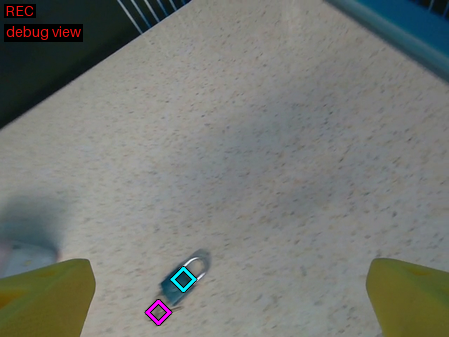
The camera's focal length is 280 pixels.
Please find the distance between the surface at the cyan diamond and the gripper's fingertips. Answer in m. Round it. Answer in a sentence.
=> Right now, the surface at the cyan diamond is 0.17 m from the gripper tips.
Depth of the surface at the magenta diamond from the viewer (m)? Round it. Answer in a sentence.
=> In camera coordinates, the surface at the magenta diamond has a depth of 0.25 m.
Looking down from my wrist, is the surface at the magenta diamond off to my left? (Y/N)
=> Y
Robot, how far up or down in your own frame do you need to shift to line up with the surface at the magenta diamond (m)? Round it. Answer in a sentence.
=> In the tool frame, the surface at the magenta diamond's up/down displacement from the approach line is 0.15 m down.
